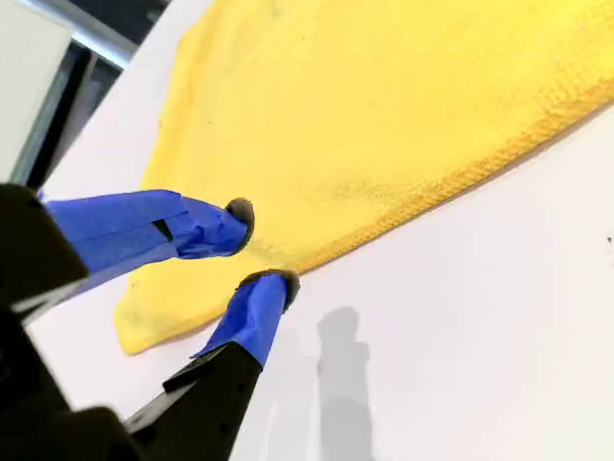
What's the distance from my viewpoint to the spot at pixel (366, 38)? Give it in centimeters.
Around 17.0 centimeters.

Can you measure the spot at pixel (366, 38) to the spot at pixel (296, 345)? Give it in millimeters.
Around 115 millimeters.

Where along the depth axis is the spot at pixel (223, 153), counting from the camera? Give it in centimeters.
Around 22.0 centimeters.

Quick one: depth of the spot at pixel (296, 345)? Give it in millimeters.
Around 156 millimeters.

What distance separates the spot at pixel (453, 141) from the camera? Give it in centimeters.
Around 13.2 centimeters.

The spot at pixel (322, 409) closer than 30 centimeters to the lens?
Yes.

